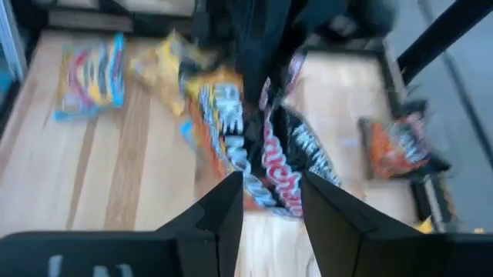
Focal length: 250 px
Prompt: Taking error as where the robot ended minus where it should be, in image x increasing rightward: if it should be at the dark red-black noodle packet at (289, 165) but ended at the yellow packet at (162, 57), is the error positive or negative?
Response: negative

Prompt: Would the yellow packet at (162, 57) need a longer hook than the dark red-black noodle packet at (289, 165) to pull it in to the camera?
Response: yes

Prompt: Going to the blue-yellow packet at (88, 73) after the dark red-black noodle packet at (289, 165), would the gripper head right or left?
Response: left

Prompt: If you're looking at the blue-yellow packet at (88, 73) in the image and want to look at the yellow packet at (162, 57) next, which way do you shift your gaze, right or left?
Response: right

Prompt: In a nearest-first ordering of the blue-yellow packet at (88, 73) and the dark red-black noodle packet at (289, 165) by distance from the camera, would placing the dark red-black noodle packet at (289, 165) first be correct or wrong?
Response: correct

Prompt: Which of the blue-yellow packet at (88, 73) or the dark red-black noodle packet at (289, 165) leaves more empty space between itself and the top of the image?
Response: the dark red-black noodle packet

